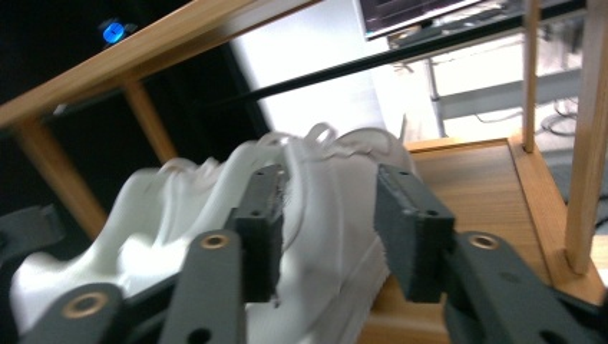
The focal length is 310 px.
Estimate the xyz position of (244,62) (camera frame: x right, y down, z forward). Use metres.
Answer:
(-0.330, -0.626, 1.761)

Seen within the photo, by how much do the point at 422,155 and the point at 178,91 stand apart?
1427 millimetres

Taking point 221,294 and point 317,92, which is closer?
point 221,294

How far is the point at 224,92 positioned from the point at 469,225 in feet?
5.26

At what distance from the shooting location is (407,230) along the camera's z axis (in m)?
0.08

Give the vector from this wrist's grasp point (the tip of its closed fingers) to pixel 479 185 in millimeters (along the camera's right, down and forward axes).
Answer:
(138, 3, 145)

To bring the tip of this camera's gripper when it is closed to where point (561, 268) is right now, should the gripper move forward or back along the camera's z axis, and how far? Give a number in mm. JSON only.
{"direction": "forward", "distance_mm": 59}

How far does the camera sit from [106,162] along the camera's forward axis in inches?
46.38

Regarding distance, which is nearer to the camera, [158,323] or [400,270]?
[158,323]

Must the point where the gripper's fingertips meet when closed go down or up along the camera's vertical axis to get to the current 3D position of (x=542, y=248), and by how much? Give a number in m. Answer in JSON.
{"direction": "down", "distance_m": 0.038}

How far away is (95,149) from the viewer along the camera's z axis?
3.756 ft

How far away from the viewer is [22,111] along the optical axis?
23.8cm

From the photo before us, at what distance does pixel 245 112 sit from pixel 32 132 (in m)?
1.34

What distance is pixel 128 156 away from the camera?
1249 mm

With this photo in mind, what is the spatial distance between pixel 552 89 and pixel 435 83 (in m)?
0.51

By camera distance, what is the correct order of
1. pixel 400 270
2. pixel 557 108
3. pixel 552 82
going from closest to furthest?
pixel 400 270 → pixel 552 82 → pixel 557 108

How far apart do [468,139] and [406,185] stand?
0.884 ft

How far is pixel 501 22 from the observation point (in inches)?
35.68

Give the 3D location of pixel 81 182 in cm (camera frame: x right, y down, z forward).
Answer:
(-26.0, 1.2, 36.3)

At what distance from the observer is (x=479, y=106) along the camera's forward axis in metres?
1.57

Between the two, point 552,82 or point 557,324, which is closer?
point 557,324

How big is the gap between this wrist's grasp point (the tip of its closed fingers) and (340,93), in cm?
170.8

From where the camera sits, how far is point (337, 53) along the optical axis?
5.201ft

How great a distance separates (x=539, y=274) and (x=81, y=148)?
131.9 centimetres

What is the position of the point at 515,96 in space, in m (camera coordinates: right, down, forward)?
(1.023, -0.365, 1.484)

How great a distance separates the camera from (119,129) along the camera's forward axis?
4.000 ft

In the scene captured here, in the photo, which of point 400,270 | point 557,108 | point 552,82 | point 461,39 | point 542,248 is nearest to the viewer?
point 400,270
